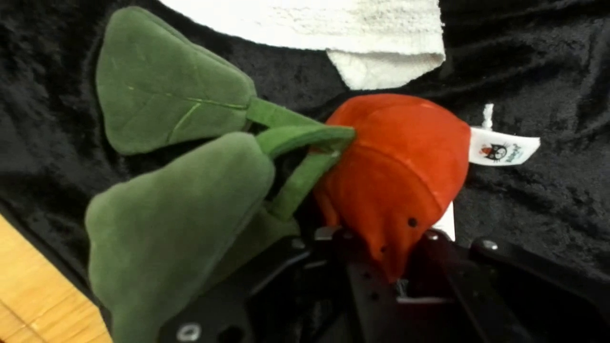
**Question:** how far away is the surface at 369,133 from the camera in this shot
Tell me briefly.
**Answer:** Along the camera's viewing axis, the surface at 369,133 is 5.4 inches out.

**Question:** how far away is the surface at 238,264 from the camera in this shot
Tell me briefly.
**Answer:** Along the camera's viewing axis, the surface at 238,264 is 5.3 inches out.

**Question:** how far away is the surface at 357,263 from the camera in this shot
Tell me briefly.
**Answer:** Along the camera's viewing axis, the surface at 357,263 is 4.0 inches out.

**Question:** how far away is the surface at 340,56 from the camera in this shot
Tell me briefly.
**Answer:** Along the camera's viewing axis, the surface at 340,56 is 6.7 inches out.

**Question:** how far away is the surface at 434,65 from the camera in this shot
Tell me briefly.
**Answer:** Along the camera's viewing axis, the surface at 434,65 is 6.9 inches out.

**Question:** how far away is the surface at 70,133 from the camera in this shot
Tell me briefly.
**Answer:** Along the camera's viewing axis, the surface at 70,133 is 6.6 inches out.

